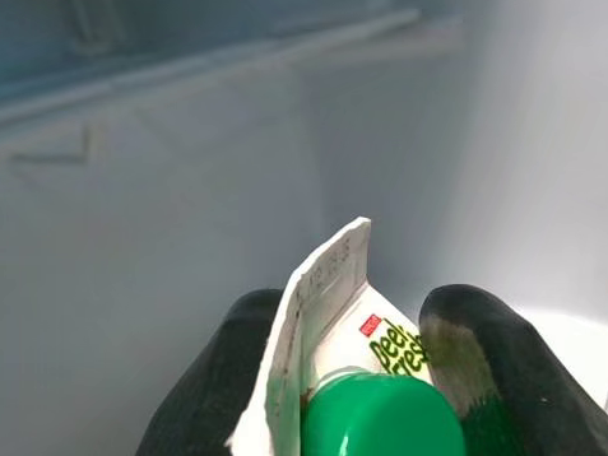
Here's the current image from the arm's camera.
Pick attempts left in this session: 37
- From where this photo was taken, how far away is the spot at (x=351, y=31) (cm)? No need to be exact.
- 27 cm
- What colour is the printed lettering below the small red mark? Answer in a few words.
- Dark green.
- Length of the straight line joining the spot at (x=351, y=31) and the carton at (x=352, y=451) (cm)? No need to be exact.
- 25 cm
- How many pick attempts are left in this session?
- There are 37 pick attempts left in this session.
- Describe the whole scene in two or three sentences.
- A white drink carton with a green cap is at the bottom of the view, between two dark gripper fingers. Behind it are smooth, pale grey-blue surfaces that are out of focus, with a bright white area on the right.
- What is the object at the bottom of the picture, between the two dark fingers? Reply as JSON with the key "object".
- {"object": "drink carton"}
